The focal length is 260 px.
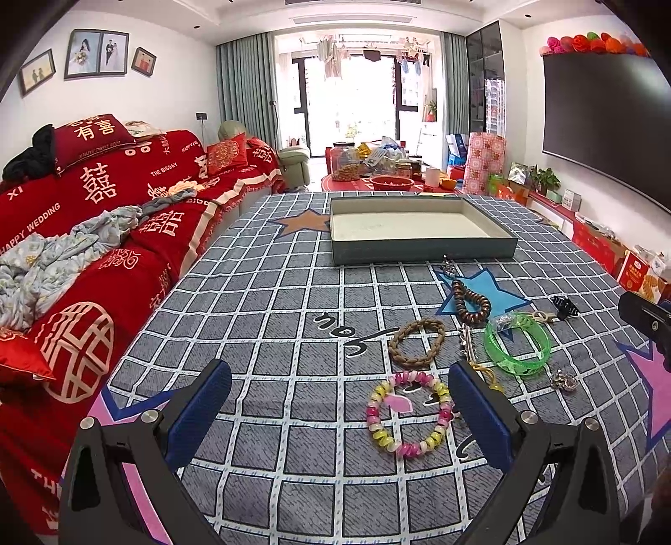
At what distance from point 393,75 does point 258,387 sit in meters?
5.23

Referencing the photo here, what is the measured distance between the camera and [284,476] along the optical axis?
0.13 meters

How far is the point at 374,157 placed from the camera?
1.38 meters

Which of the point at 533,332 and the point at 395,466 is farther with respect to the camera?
the point at 533,332

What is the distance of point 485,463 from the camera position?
12.4 centimetres

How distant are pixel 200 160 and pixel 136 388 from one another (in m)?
2.32

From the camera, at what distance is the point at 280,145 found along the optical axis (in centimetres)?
314.3

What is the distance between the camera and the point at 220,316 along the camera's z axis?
27.1 cm

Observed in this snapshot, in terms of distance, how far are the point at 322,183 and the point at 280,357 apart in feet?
4.04

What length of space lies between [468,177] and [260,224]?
8.589ft

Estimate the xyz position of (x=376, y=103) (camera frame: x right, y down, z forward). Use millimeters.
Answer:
(696, -3341, 3828)

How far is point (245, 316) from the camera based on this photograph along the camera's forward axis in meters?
0.27

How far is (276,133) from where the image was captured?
9.745 ft

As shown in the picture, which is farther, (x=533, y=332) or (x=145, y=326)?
(x=145, y=326)

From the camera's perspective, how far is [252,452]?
0.14m

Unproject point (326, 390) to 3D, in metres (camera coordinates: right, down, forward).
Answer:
(-0.009, 0.081, 0.191)

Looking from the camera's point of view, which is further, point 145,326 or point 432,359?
point 145,326

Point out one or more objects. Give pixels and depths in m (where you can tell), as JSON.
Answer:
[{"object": "pink-yellow bead bracelet", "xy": [409, 413]}, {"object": "dark bead bracelet", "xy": [470, 303]}, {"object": "braided brown bracelet", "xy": [416, 338]}, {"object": "red sofa", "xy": [140, 269], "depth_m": 0.680}, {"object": "green bangle", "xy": [517, 343]}, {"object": "shallow grey tray", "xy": [424, 250], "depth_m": 0.335}]
